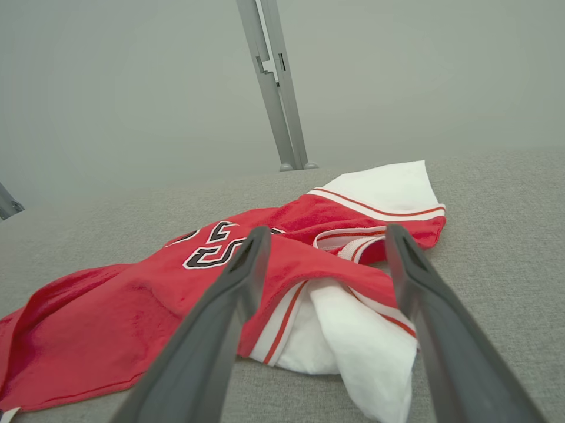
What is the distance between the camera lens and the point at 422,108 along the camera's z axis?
62.0cm

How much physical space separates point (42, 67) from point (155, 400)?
1010mm

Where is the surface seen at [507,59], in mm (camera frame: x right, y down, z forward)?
(456, -312, 526)

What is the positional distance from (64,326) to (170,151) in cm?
65.6

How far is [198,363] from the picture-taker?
0.065 m

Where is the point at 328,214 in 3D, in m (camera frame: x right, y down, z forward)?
(0.048, 0.004, 0.296)

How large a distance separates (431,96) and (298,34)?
0.318 meters

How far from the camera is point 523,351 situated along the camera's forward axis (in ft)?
0.547

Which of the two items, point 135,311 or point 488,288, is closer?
point 488,288

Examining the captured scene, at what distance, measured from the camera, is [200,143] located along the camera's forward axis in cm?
81.3

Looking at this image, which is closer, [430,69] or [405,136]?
[430,69]

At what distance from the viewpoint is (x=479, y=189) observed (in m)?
0.310

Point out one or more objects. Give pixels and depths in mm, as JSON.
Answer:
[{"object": "metal frame post", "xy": [269, 83], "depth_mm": 677}, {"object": "garment", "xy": [135, 305], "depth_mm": 245}]

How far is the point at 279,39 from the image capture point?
24.11 inches

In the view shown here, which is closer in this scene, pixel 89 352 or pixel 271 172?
pixel 89 352

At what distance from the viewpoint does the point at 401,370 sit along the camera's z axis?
0.439 feet

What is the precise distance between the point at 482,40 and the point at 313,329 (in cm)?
65.0

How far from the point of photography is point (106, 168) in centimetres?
93.0
